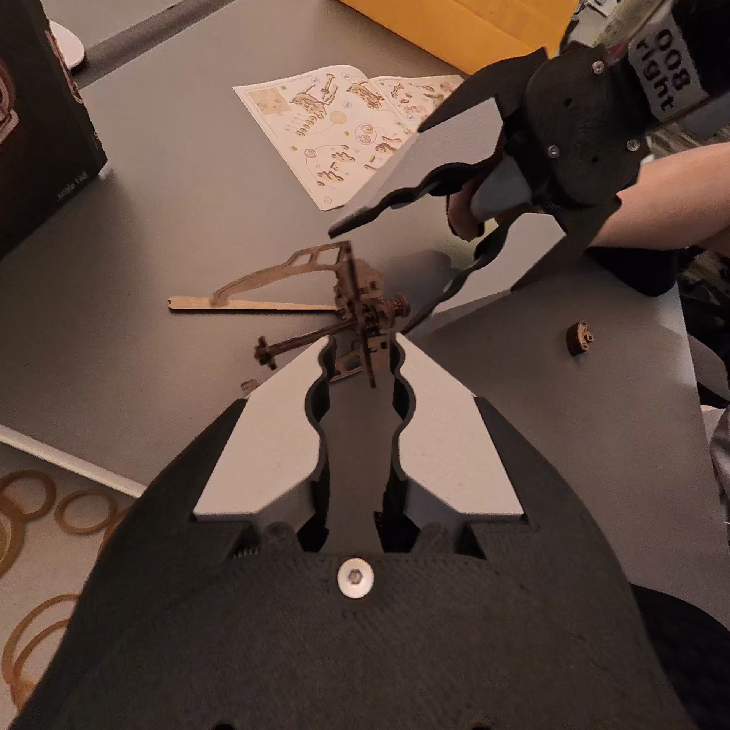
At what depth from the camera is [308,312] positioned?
0.204 m

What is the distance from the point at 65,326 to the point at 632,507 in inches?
14.85

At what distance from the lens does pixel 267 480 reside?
0.070 meters

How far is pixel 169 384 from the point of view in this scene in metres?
0.162

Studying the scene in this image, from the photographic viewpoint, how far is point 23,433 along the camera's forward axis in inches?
5.36

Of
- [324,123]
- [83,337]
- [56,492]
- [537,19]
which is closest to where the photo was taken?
[56,492]

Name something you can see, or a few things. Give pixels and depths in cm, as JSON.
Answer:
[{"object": "bench", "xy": [158, 197], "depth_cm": 20.0}, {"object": "instruction sheet", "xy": [335, 130], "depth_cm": 27.3}, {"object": "wooden model", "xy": [355, 311], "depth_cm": 15.9}]

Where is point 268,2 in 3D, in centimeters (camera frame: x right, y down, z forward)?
(-10.2, -38.6, 32.6)

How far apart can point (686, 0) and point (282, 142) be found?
239mm

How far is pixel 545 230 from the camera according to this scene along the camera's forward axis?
16.3cm

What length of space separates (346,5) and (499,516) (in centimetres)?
56.7

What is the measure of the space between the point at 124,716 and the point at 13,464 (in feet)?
0.498

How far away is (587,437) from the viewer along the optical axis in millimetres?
237

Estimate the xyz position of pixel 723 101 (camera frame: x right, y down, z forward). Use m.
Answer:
(2.040, -1.500, 1.742)

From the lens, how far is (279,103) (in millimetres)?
269

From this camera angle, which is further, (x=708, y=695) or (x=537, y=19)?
(x=537, y=19)

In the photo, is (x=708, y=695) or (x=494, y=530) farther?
(x=708, y=695)

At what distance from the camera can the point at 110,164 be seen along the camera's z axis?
199 mm
